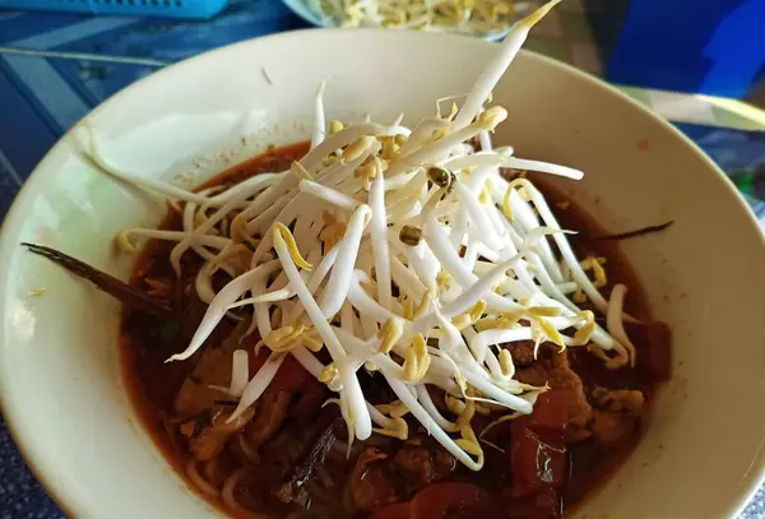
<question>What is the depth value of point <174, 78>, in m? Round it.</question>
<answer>Approx. 0.32 m</answer>
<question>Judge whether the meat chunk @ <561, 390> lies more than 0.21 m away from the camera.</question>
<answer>Yep</answer>
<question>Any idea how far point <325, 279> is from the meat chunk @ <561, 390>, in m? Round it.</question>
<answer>Approx. 0.07 m</answer>
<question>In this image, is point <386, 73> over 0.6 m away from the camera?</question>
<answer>Nope</answer>
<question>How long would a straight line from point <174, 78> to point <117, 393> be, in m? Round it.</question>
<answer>Approx. 0.09 m</answer>
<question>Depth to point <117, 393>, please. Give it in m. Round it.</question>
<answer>Approx. 0.29 m</answer>
